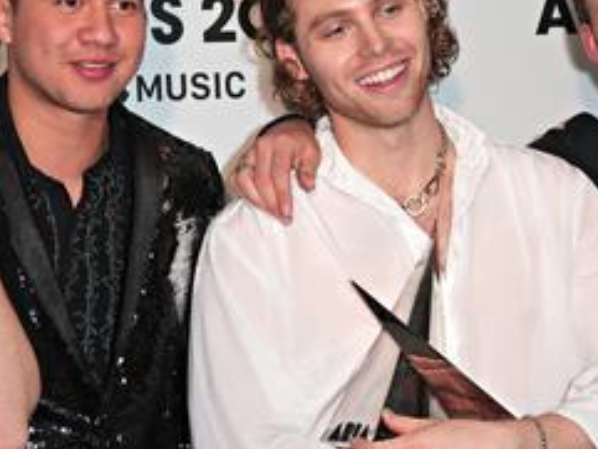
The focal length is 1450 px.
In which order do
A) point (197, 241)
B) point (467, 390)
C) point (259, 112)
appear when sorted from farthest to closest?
point (259, 112) > point (197, 241) > point (467, 390)

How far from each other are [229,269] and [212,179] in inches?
18.6

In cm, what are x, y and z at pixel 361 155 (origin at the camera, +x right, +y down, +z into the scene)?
(11, -13, 264)

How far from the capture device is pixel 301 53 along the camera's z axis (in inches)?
106

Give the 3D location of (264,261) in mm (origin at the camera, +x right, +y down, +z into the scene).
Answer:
(-60, 64, 2498)

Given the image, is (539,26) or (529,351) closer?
(529,351)

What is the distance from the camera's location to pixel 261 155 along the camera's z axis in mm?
2678

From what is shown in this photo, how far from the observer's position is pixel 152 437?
2.75 meters

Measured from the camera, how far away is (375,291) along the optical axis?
2.53 m

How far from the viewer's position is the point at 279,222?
2.54 m

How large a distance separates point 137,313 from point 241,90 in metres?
1.20

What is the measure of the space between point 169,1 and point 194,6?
2.6 inches

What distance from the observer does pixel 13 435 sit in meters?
2.16

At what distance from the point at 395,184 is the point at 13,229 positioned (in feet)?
2.33

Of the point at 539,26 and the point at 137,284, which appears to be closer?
the point at 137,284

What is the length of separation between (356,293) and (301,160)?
28 cm

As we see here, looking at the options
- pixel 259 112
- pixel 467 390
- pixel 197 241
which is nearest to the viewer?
pixel 467 390

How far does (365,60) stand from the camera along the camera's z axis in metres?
2.57

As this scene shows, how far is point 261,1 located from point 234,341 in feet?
2.40

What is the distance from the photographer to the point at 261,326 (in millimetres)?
2464

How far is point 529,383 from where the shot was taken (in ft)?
8.32

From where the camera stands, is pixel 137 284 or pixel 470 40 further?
pixel 470 40

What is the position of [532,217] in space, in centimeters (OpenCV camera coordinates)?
(41, -1, 258)
